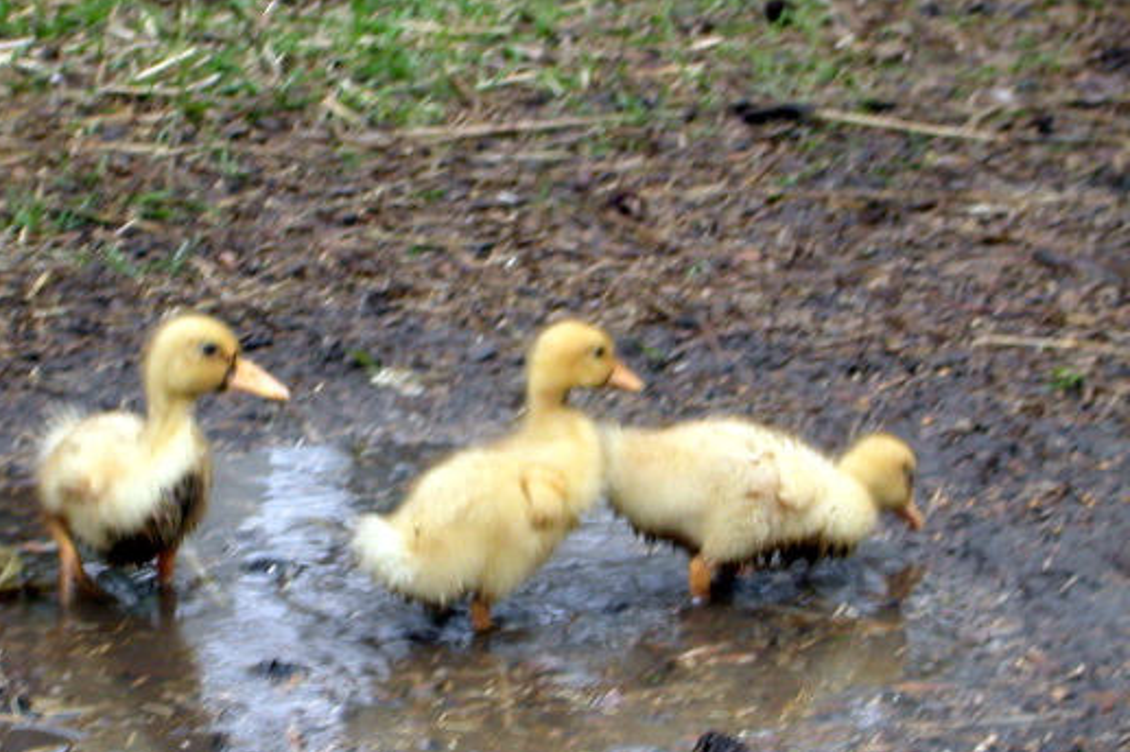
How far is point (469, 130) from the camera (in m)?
3.80
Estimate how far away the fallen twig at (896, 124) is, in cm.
380.9
